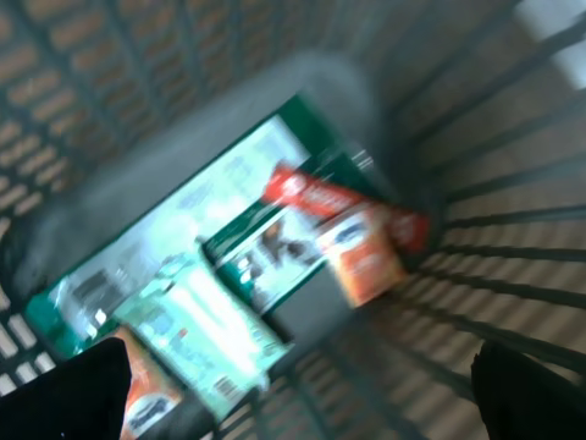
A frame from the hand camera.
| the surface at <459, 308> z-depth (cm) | 26 |
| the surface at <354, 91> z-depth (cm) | 38 |
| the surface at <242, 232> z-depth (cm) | 35 |
